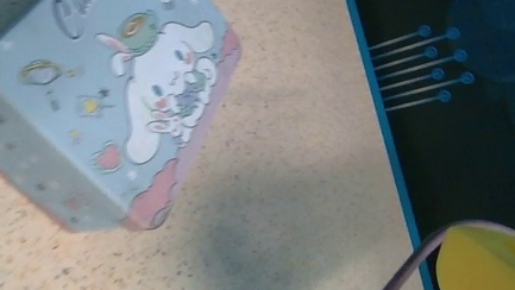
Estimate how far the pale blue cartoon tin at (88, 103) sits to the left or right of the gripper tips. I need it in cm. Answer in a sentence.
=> The sideways correction needed to align the end effector with the pale blue cartoon tin at (88, 103) is 6.3 centimeters left.
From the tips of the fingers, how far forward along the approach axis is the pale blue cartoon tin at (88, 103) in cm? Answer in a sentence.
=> Along the tool axis, the pale blue cartoon tin at (88, 103) sits beyond the tool tip by 13.8 centimeters.
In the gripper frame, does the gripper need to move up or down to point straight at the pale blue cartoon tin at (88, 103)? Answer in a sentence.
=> In the gripper's frame, the vertical direction toward the pale blue cartoon tin at (88, 103) is down.
